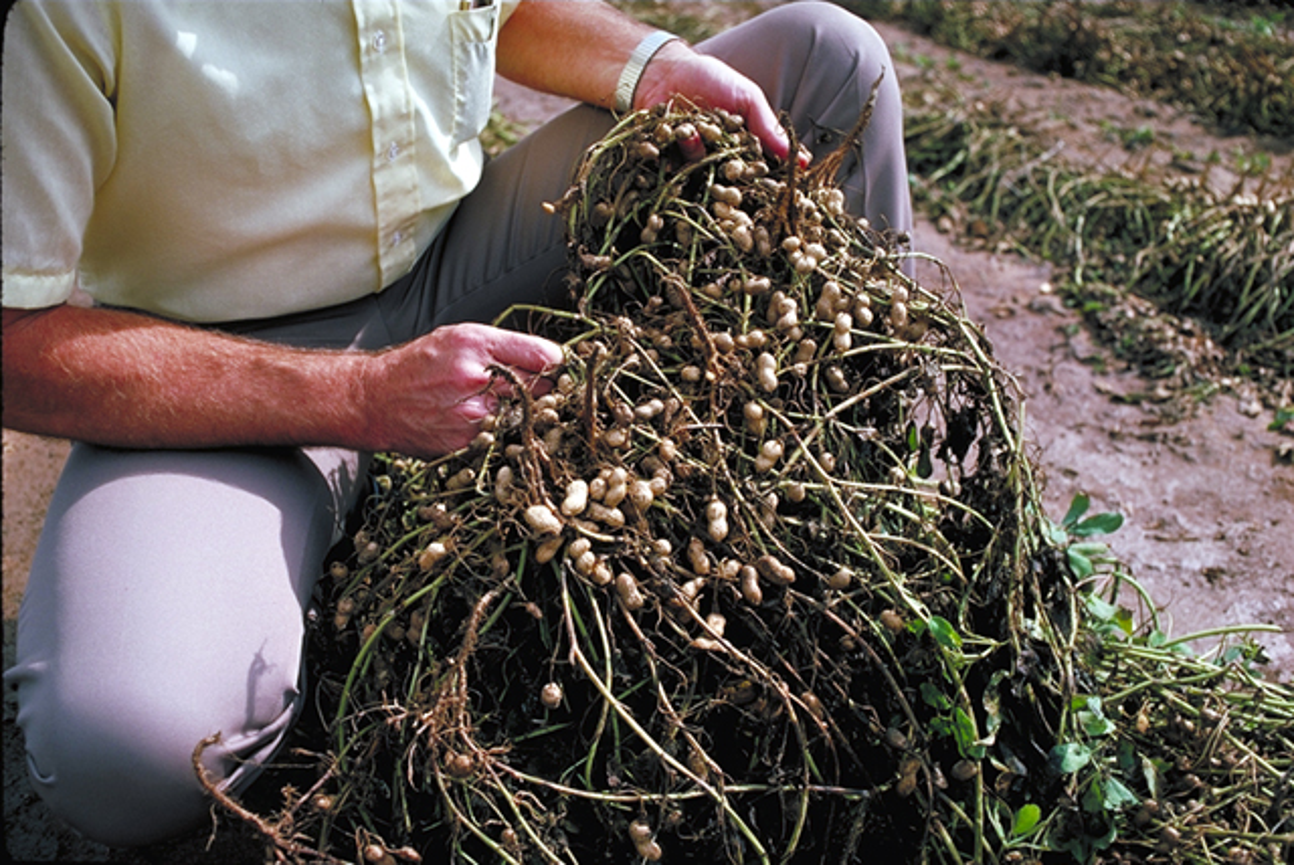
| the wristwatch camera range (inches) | 36.8 |
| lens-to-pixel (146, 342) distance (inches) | 30.5 |
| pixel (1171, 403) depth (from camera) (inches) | 48.3 |
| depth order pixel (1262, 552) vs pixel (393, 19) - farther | pixel (1262, 552) |
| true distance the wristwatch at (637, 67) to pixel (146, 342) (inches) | 15.1 |
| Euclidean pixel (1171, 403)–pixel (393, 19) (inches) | 31.1 |
